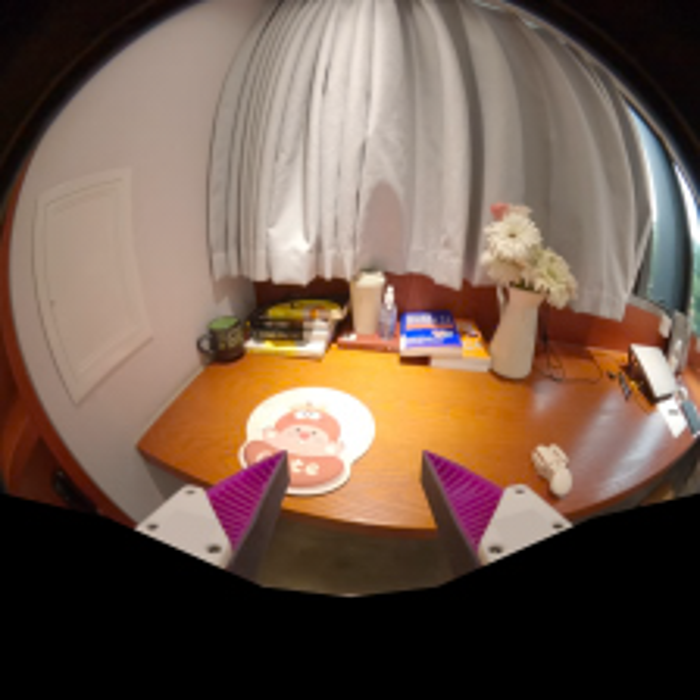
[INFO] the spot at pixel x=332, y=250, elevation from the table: 10.0 inches.
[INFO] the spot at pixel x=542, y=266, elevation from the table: 11.0 inches.
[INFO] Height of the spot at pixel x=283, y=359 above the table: 0.0 inches.
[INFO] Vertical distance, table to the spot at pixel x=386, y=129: 21.1 inches.
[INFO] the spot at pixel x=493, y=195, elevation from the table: 16.0 inches.
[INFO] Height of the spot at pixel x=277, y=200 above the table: 14.6 inches.
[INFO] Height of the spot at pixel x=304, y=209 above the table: 13.7 inches.
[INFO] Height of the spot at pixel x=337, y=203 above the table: 14.0 inches.
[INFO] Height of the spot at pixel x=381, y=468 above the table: 0.0 inches.
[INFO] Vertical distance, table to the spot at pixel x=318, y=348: 0.9 inches.
